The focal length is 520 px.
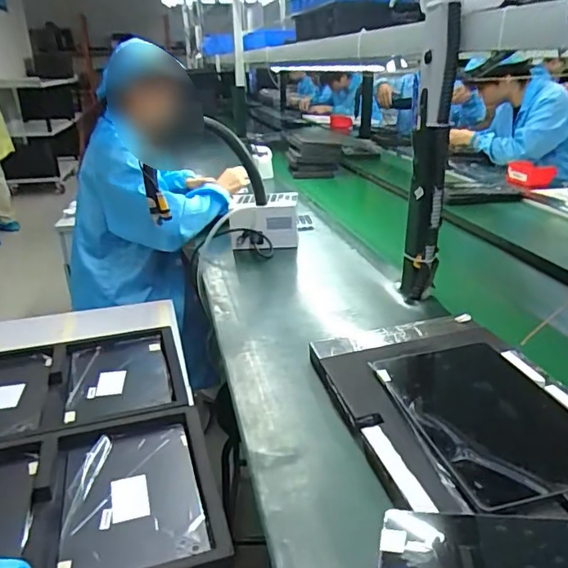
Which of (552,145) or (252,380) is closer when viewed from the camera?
(252,380)

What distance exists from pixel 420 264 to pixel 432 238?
5.1 centimetres

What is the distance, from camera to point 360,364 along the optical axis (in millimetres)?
687

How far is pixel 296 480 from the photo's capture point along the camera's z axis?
54.0cm

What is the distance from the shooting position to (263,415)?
0.633 m

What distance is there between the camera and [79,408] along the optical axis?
0.823 meters

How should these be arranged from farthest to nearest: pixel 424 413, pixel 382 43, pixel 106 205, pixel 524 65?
pixel 524 65 → pixel 106 205 → pixel 382 43 → pixel 424 413

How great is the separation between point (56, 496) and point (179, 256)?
800mm

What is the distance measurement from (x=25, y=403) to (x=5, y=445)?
0.408 ft

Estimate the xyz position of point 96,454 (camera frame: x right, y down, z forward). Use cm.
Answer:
(-26.4, 24.1, 72.9)

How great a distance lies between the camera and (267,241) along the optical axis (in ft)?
3.766

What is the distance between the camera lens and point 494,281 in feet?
3.523

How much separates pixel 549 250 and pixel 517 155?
0.624 metres

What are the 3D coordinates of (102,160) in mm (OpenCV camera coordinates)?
(-430, -294, 1223)

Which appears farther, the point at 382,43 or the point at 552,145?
the point at 552,145

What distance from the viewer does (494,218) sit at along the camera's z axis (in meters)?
1.451

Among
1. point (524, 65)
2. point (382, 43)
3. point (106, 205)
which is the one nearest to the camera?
point (382, 43)

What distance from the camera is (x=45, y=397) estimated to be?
860 millimetres

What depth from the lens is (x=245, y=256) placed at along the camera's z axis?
1144 millimetres

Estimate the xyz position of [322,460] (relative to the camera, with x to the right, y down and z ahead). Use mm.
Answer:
(42, 193, 564)

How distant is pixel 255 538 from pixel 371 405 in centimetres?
78.8

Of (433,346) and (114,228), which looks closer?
(433,346)

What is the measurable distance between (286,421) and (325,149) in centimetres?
133.5
